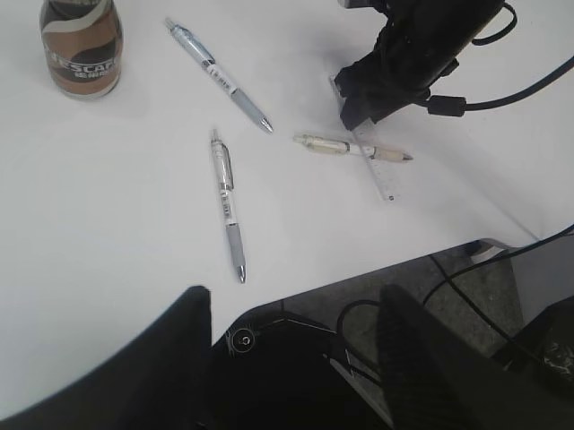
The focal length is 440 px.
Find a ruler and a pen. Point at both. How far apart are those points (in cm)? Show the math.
Ruler: at (381, 170), depth: about 50.0 cm
Pen: at (182, 35), depth: about 43.5 cm
Gap in the image plane: about 24.5 cm
Depth gap = 50.0 - 43.5 = 6.5 cm
Straight-line distance = sqrt(gap in the image plane^2 + depth gap^2) = sqrt(24.5^2 + 6.5^2) = 25.3 cm
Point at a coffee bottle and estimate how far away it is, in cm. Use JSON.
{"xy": [82, 38], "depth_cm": 30.7}
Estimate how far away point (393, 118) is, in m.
0.52
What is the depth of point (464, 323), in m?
1.54
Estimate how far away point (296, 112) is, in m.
0.47
